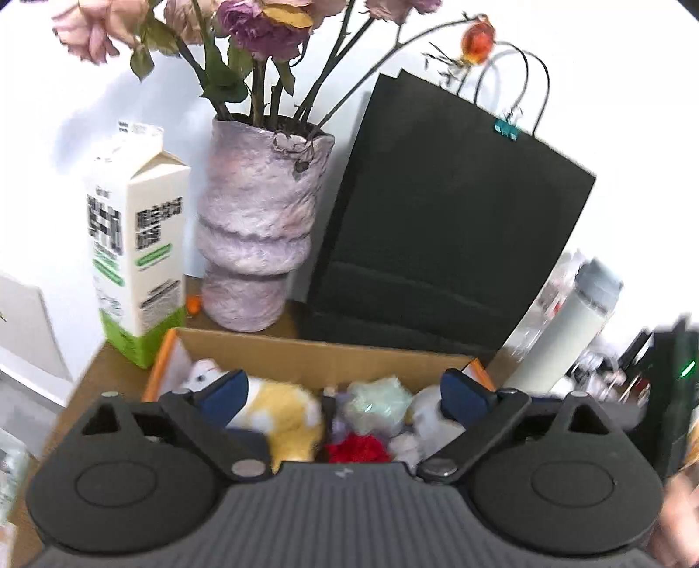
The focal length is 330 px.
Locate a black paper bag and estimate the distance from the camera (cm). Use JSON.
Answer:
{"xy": [441, 227], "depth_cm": 31.3}

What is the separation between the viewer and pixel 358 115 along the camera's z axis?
0.345 meters

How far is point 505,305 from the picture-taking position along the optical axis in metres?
0.358

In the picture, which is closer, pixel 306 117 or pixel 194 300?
pixel 306 117

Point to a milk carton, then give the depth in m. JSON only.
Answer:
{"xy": [136, 249], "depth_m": 0.218}

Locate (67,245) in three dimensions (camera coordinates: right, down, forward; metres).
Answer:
(-0.490, -0.077, 0.417)

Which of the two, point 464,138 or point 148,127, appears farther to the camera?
point 464,138

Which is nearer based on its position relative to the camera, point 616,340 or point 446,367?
point 446,367

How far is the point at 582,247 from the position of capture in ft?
1.439

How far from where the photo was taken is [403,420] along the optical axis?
0.290 m

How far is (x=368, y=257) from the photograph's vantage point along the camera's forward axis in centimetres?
32.7

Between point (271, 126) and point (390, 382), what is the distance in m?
0.257

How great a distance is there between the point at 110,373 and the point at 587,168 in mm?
666

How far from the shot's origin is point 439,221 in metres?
0.309

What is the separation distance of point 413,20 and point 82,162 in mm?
489

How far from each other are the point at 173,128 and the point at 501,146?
0.381 meters

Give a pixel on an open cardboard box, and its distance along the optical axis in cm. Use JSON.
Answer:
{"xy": [315, 356], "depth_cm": 30.6}

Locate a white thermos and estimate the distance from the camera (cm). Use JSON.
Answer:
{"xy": [568, 323], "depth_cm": 33.7}

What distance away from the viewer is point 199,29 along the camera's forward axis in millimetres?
169

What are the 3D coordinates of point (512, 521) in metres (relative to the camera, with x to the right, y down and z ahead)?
(0.028, 0.039, 0.039)

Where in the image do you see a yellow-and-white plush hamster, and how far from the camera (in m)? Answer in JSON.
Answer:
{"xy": [284, 415], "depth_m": 0.222}

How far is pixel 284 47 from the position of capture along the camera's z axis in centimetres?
15.4
